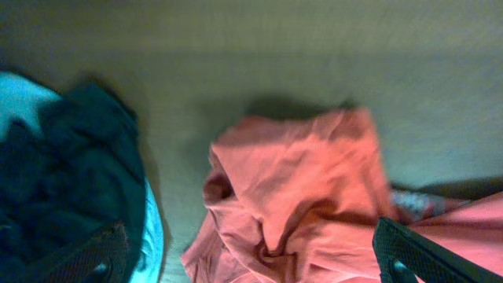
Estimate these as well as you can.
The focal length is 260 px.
(1) Can you confirm the black garment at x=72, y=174 lies to the right of the end effector? (yes/no)
Solution: No.
(2) how much further forward from the jaw tips to the black garment
Report lengths in mm.
Solution: 162
